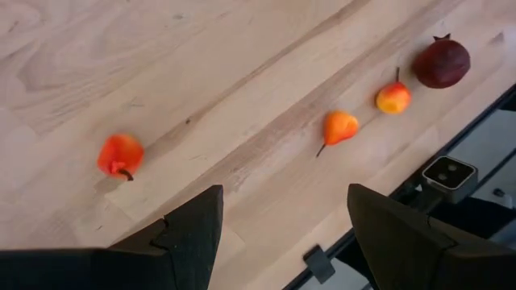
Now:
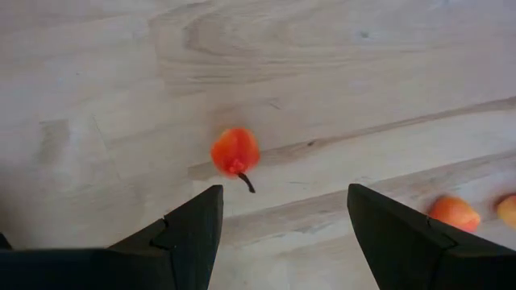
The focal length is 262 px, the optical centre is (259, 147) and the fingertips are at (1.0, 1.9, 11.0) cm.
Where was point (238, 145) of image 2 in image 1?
[114, 149]
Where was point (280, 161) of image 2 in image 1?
[171, 146]
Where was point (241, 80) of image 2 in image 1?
[95, 97]
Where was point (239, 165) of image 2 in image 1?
[118, 165]
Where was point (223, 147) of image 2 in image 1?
[104, 156]
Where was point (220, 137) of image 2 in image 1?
[100, 150]
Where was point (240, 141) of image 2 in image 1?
[115, 145]
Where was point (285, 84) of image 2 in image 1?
[135, 84]
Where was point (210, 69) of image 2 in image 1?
[63, 100]
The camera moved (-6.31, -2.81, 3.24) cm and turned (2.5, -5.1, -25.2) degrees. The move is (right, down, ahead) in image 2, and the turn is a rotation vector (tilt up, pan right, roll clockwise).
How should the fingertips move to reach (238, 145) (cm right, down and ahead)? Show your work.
Same point in image 1: (114, 149)
Lens distortion: small
Without the rotation = (114, 149) rotated by (-2.5, 5.1, 25.2) degrees = (153, 106)
Disparity in x = 153 - 238 = -85 px
Pixels from centre = 153 - 259 = -106 px
Depth = (focal length * move right - pixels from centre * move ahead) / disparity = (262 * (-6.31) - (-106) * 3.24) / (-85) = (-1653.22 - (-343.44)) / (-85) = -1309.78 / (-85) = 15.4 cm
Right of the camera = (x - centre x) * depth / focal length = (238 - 259) * 15.4 / 262 = -1.2 cm
Down from the camera = (y - centre y) * depth / focal length = (145 - 147) * 15.4 / 262 = -0.1 cm
From the fingertips = (right, down, depth) - fingertips = (-1.2, -0.1, 15.4) - (1.0, 1.9, 11.0) = (-2.2, -2.0, 4.4) cm
Between the fingers? no
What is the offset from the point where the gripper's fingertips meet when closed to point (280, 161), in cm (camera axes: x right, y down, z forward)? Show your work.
Same point in image 1: (171, 146)
Lens distortion: small
Without the rotation = (171, 146) rotated by (-2.5, 5.1, 25.2) degrees = (202, 126)
Disparity in x = 202 - 280 = -78 px
Pixels from centre = 202 - 259 = -57 px
Depth = (focal length * move right - pixels from centre * move ahead) / disparity = (262 * (-6.31) - (-57) * 3.24) / (-78) = (-1653.22 - (-184.68)) / (-78) = -1468.54 / (-78) = 18.8 cm
Right of the camera = (x - centre x) * depth / focal length = (280 - 259) * 18.8 / 262 = 1.5 cm
Down from the camera = (y - centre y) * depth / focal length = (161 - 147) * 18.8 / 262 = 1.0 cm
From the fingertips = (right, down, depth) - fingertips = (1.5, 1.0, 18.8) - (1.0, 1.9, 11.0) = (0.5, -0.9, 7.8) cm
Between the fingers? no
